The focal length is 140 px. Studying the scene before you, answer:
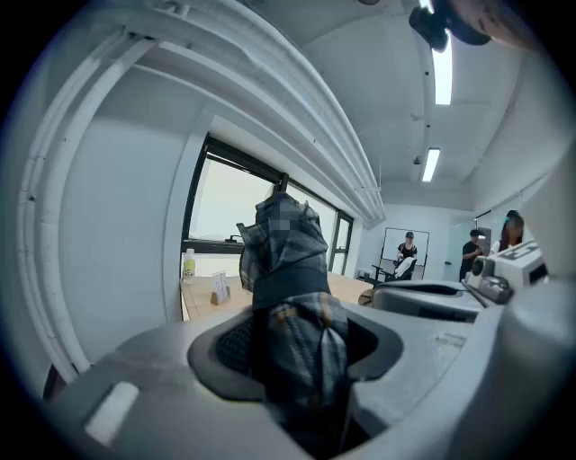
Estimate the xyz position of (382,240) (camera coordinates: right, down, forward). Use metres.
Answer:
(2.347, 0.181, 3.047)

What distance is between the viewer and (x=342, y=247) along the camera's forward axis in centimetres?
294.6

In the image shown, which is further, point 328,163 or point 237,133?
point 328,163

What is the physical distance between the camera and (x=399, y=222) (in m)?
2.79

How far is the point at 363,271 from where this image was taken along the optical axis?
3.15m

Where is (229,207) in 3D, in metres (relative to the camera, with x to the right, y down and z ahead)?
(-0.537, -0.238, 1.168)

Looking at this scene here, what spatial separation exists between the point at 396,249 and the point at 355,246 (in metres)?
1.02

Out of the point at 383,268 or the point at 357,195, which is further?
the point at 383,268

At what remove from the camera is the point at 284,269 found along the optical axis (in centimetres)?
8.7

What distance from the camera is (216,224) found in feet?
3.63

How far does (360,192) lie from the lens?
80.65 inches

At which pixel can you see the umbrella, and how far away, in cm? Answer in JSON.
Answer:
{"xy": [288, 269], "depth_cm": 8.7}

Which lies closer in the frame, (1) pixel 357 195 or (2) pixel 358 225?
(1) pixel 357 195

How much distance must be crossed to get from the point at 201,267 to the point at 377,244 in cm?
365.0

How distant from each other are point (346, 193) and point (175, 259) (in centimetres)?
230.1

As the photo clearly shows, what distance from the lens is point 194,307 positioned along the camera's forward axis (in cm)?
46.1

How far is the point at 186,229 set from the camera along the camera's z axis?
0.88m

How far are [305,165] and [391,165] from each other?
2408 mm
